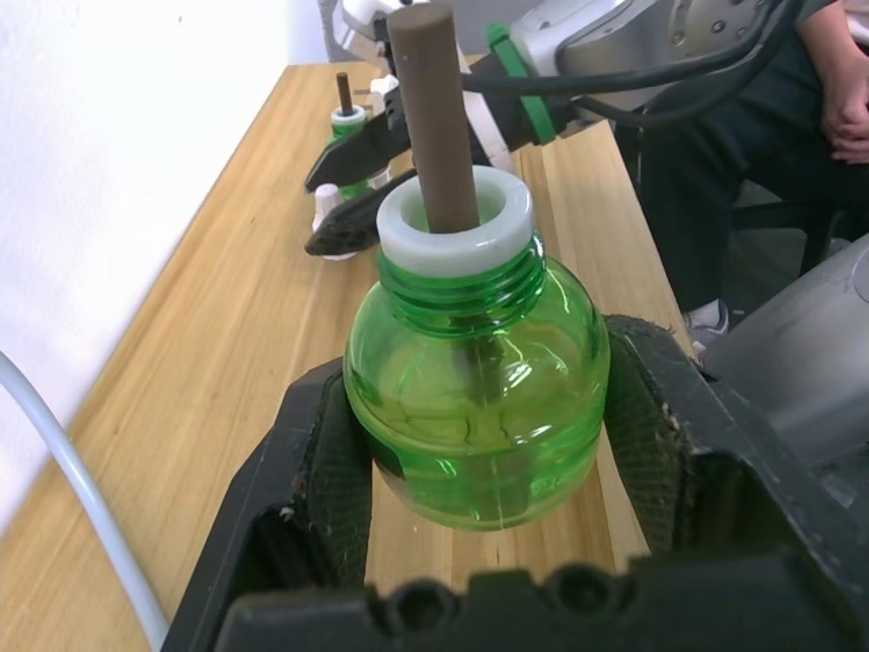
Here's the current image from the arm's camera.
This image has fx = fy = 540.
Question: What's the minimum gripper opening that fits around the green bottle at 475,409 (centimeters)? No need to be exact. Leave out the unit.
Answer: 4

